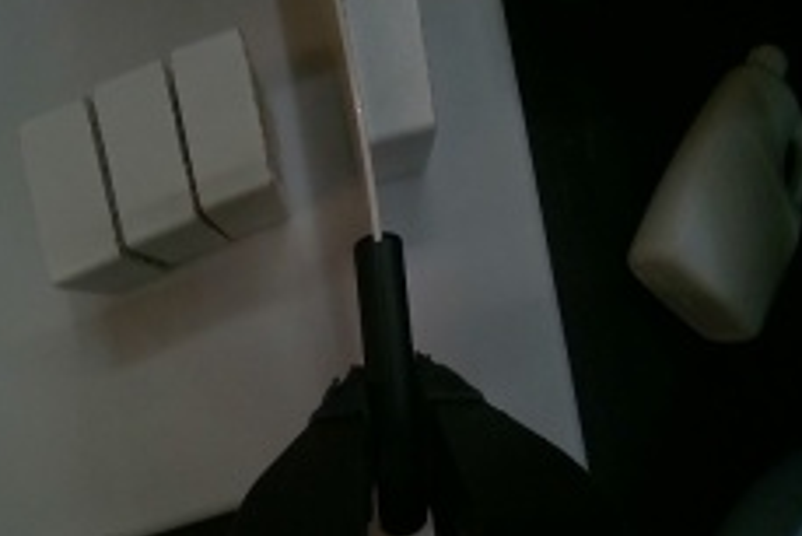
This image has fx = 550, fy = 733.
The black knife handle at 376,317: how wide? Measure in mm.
11 mm
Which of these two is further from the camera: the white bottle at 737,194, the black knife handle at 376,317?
The white bottle
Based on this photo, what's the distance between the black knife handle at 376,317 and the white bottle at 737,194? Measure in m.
0.125 m
